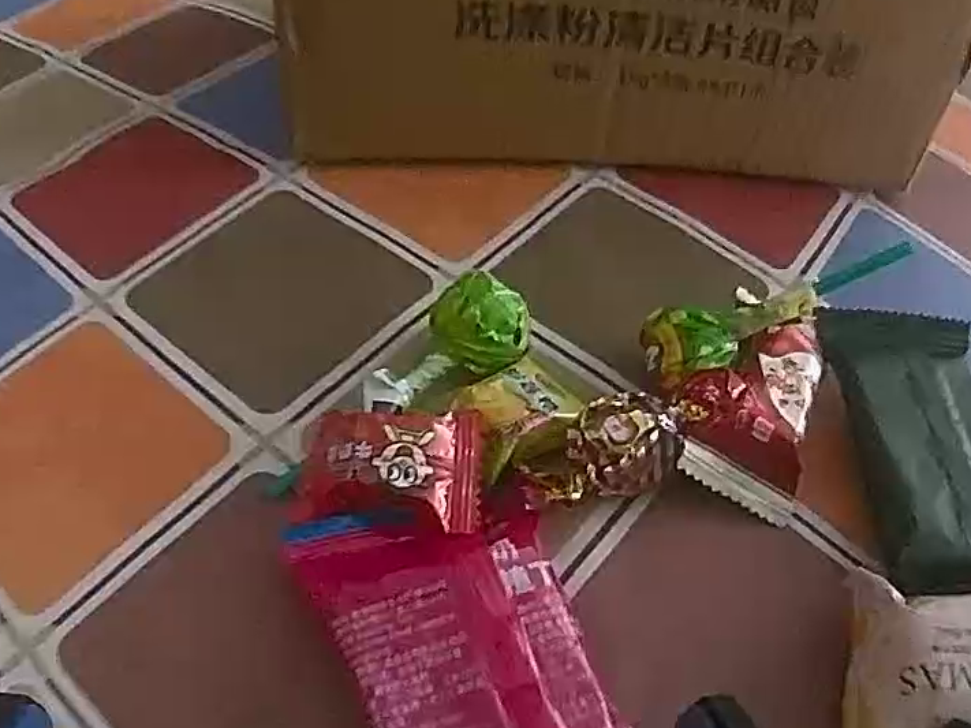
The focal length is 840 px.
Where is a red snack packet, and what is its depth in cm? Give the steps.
Position in the image: (369, 460)
Edge pixels: (303, 464), (480, 472)
Span in the image = sqrt((480 - 303)**2 + (472 - 464)**2) = 177 px
True span ~ 3.9 cm
Depth = focal length * true span / span in the image = 840 * 3.9 / 177 = 18.5 cm
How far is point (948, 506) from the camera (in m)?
0.163
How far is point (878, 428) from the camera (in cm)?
17.7
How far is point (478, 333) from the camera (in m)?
0.194
